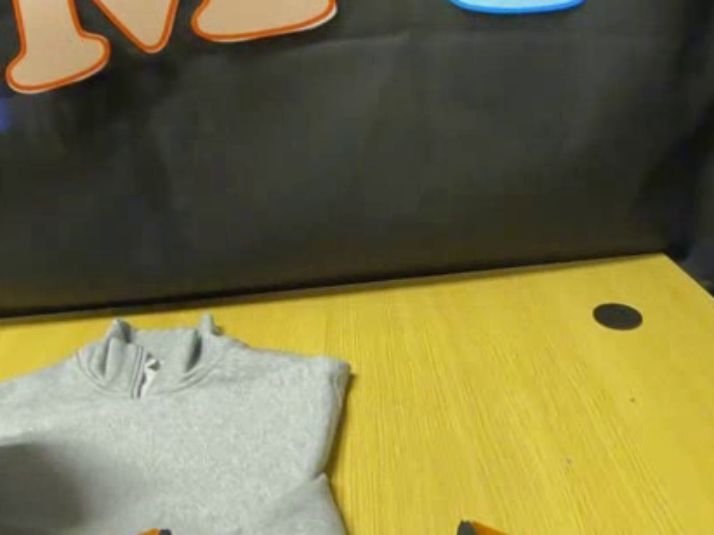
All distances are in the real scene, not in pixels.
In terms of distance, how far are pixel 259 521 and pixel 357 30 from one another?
0.532 m

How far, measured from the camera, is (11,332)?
61.8cm

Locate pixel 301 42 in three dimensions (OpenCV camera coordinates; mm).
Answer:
(-55, -274, 551)

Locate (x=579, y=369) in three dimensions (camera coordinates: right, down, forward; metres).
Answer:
(0.203, 0.101, 0.470)

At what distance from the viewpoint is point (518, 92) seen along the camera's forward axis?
0.586m

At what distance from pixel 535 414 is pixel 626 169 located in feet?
1.281

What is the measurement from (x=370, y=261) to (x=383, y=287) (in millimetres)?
38

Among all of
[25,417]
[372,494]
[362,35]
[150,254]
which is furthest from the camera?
[150,254]

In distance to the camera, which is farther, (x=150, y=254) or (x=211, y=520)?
(x=150, y=254)

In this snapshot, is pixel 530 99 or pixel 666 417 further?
pixel 530 99

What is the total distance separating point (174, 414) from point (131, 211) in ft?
0.941

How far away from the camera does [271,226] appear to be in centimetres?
61.9

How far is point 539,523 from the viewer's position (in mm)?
322

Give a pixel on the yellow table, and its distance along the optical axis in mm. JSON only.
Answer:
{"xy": [674, 483], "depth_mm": 329}

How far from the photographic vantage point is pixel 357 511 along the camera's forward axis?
13.81 inches

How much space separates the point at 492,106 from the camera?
590 mm

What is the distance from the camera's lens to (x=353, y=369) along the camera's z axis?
509 mm

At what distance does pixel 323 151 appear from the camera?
595 mm
